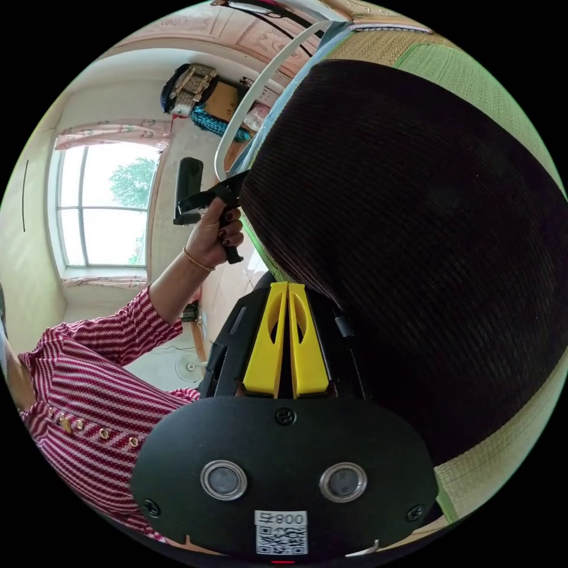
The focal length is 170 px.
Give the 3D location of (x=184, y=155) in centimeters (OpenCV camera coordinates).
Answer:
(-173.6, -227.7, 197.2)

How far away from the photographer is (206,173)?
2.376 m

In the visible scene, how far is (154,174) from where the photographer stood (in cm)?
196.1

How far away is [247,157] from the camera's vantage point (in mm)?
528

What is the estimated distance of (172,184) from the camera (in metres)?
2.244

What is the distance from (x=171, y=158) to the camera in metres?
1.896

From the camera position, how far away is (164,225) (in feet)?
8.892

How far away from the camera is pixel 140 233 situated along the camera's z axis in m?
2.767

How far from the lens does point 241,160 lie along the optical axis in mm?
557

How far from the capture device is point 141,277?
3343 millimetres

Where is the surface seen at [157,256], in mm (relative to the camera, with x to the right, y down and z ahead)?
(-2931, -744, 3089)
